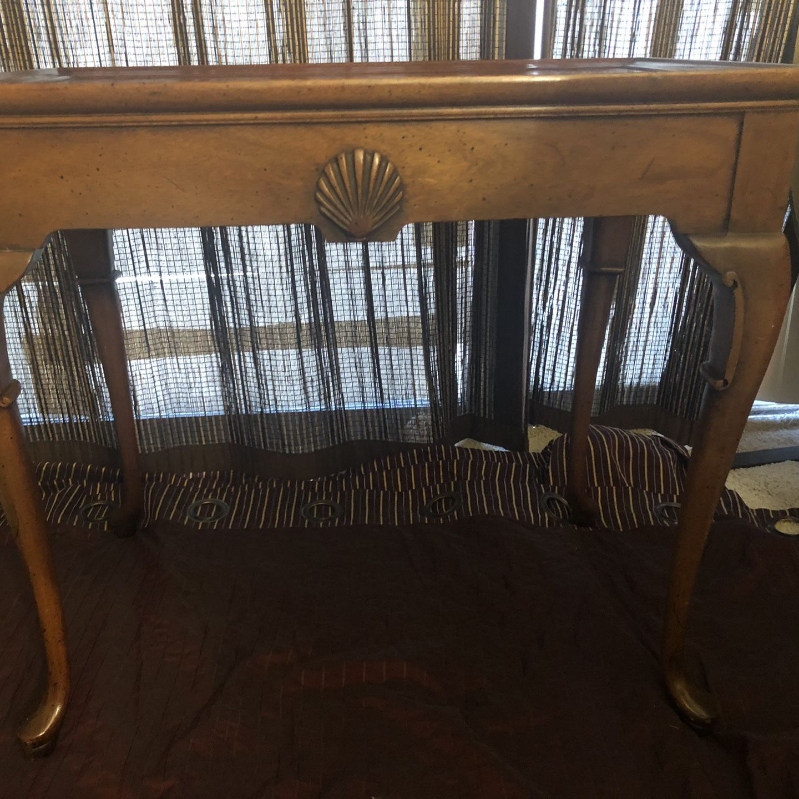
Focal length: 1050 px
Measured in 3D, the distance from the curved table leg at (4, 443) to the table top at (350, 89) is 0.410 m.
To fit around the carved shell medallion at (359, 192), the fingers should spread 0.065 m.
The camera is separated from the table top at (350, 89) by 0.774 m.
